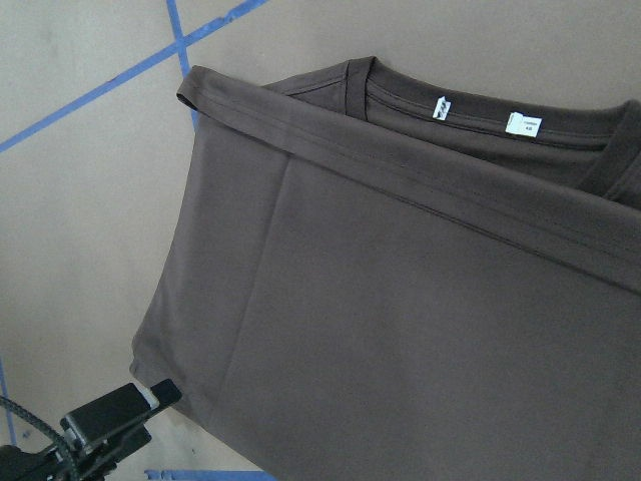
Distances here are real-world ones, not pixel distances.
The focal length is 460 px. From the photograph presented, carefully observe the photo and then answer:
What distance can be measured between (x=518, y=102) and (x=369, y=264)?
0.150 m

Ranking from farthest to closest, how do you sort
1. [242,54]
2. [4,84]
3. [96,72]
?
[4,84] → [96,72] → [242,54]

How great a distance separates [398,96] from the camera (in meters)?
0.335

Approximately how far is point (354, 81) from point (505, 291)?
0.610ft

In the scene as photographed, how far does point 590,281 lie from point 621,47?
0.141m

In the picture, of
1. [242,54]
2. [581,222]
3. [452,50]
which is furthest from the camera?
[242,54]

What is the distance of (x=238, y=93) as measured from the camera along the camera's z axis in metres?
0.396

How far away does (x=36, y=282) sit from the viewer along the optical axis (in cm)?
54.6

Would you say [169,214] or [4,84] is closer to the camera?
[169,214]

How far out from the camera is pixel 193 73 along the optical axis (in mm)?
415

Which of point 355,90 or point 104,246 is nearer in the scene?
point 355,90

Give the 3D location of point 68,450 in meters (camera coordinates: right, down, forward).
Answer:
(-0.188, 0.157, 0.342)

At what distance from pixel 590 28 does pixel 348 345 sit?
0.268 m

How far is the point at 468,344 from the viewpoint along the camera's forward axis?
323 millimetres

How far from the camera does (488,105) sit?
1.008 feet

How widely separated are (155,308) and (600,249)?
0.382 meters

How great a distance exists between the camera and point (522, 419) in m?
0.310

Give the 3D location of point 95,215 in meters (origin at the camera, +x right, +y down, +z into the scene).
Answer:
(-0.240, -0.024, 0.491)

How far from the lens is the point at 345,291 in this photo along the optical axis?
1.185 ft

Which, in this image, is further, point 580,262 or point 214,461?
point 214,461

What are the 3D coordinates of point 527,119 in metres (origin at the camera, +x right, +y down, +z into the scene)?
(0.132, -0.076, 0.297)

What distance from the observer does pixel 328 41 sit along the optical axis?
1.173ft

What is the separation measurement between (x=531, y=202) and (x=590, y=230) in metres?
0.038
